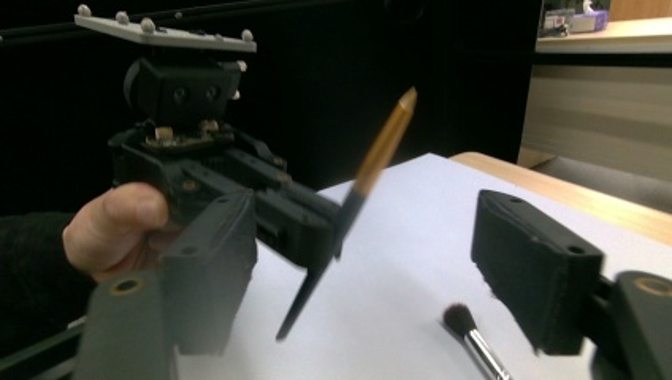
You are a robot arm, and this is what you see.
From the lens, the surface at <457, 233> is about 421 millimeters away.
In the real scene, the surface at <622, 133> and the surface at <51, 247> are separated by 1689 millimeters, point to point.
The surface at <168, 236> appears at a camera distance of 202 millimeters.
